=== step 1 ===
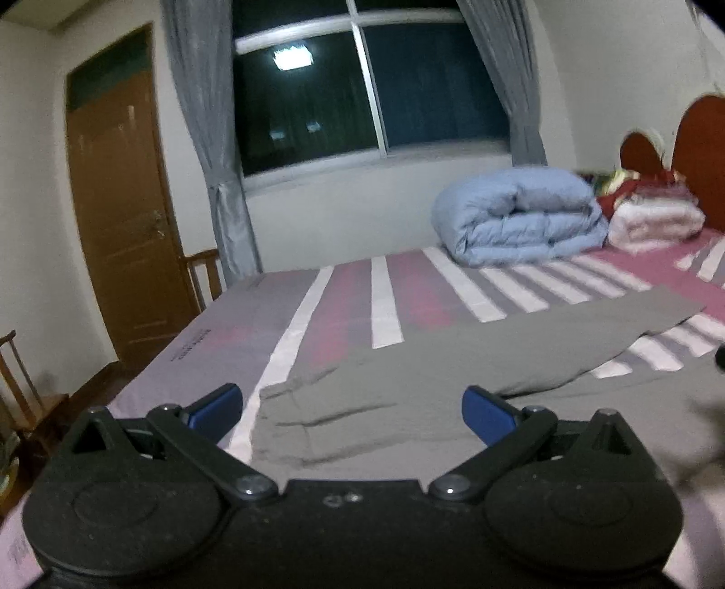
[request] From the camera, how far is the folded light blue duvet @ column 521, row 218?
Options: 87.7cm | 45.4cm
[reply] 87.7cm
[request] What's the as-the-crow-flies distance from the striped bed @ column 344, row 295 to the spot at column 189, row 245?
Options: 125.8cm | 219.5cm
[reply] 125.8cm
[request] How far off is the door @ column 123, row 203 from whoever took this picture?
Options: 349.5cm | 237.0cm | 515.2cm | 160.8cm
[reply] 160.8cm
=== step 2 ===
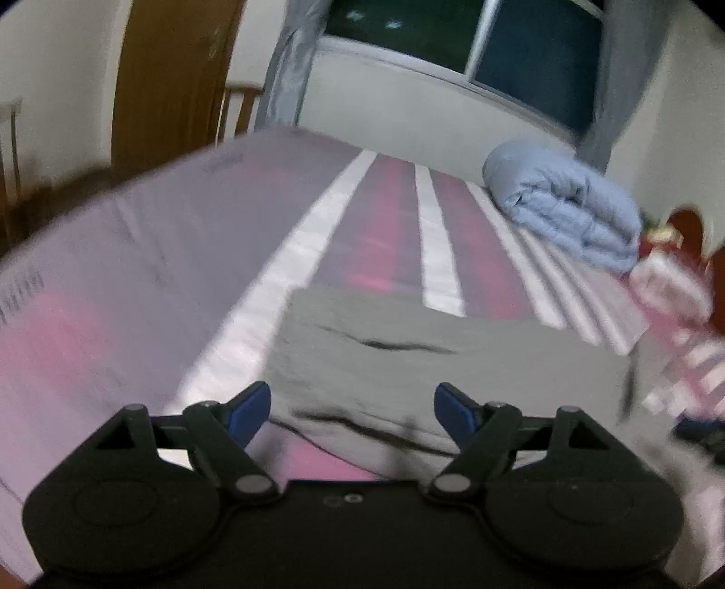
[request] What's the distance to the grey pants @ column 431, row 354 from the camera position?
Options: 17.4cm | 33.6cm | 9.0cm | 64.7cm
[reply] 33.6cm
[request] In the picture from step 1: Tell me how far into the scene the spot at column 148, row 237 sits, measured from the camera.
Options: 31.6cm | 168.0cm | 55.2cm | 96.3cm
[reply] 168.0cm
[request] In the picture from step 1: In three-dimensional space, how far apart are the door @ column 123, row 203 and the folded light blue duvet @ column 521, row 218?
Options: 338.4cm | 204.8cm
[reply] 204.8cm
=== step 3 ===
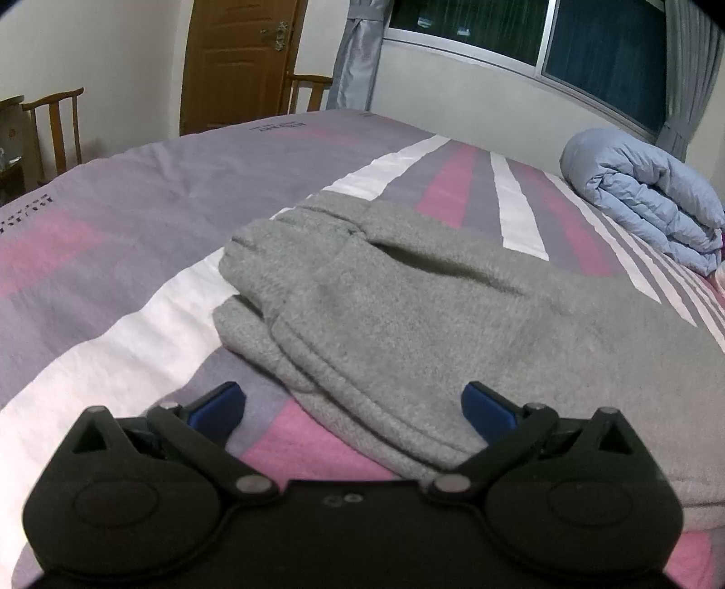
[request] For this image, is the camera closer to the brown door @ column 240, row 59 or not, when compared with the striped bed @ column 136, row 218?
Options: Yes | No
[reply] No
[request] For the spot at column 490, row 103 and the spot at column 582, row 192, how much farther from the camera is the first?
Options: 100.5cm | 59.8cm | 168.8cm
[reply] 59.8cm
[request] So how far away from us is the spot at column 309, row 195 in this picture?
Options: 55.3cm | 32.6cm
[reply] 32.6cm
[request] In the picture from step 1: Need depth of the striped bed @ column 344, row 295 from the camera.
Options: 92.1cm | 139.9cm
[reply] 92.1cm
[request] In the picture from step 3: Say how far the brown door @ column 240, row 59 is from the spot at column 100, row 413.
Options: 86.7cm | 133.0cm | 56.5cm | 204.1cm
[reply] 204.1cm
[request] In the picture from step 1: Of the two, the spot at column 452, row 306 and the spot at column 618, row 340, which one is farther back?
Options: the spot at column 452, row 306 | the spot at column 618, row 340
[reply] the spot at column 452, row 306
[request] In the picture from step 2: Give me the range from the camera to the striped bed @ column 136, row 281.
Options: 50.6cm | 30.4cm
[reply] 30.4cm
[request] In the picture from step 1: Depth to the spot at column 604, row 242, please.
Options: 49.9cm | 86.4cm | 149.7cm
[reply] 86.4cm
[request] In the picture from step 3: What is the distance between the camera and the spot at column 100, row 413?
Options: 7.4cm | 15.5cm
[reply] 7.4cm
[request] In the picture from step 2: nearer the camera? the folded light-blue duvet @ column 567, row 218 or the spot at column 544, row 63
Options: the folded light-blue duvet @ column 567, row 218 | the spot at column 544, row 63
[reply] the folded light-blue duvet @ column 567, row 218
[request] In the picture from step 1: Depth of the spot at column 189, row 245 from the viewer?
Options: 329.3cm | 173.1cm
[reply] 173.1cm
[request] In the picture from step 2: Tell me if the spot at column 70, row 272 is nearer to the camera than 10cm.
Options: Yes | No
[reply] No
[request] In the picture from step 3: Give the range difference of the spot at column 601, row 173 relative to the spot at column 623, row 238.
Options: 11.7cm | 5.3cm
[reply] 11.7cm
